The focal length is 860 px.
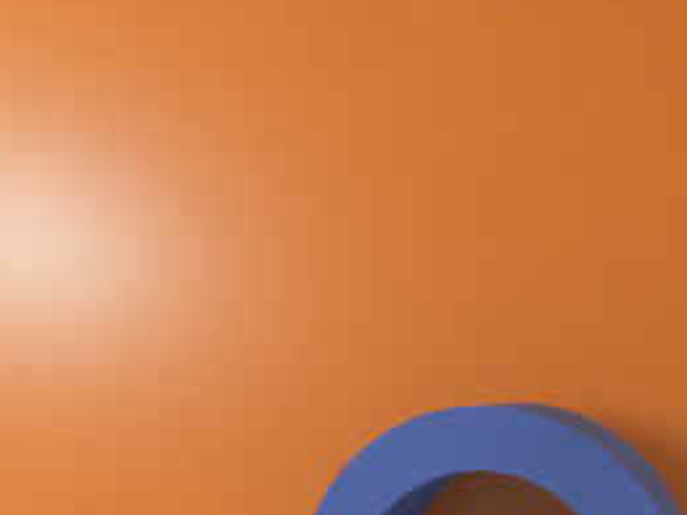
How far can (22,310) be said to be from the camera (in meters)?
0.360

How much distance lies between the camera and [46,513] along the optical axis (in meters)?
0.344

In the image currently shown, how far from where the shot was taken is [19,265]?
364mm

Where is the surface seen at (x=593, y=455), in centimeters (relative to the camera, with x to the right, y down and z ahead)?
(6.6, 5.2, 21.6)

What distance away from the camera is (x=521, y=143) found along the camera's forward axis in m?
0.286

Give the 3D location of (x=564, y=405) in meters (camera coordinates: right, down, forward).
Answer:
(0.071, 0.047, 0.268)

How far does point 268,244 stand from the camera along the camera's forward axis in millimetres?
320

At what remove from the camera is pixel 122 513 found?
13.00 inches

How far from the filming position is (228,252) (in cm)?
32.6

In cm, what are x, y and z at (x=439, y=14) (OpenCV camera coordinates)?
(3.4, -8.0, 30.5)

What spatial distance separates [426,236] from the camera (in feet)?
0.970

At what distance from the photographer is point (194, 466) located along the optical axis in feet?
1.051
